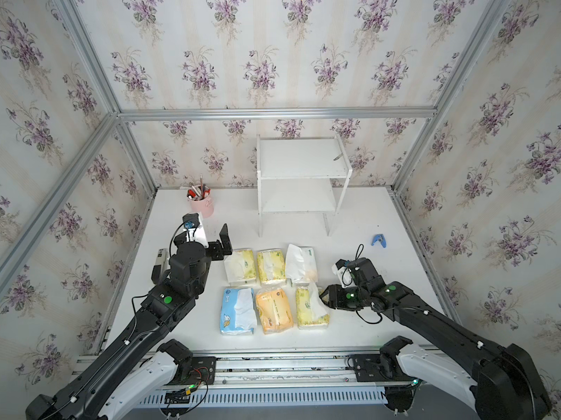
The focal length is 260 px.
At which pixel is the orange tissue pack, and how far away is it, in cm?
(273, 305), 84.1 cm
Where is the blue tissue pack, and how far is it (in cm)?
(238, 313), 79.3 cm
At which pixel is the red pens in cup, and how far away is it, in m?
(196, 193), 1.071 m
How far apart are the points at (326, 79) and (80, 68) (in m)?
0.793
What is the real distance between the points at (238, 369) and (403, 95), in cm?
108.7
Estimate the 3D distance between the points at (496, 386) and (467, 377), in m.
0.115
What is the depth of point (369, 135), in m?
1.073
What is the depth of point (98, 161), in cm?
88.2
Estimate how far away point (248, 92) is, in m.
0.930
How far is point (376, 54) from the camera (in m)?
0.842
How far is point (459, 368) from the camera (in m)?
0.517
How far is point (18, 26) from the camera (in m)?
0.593
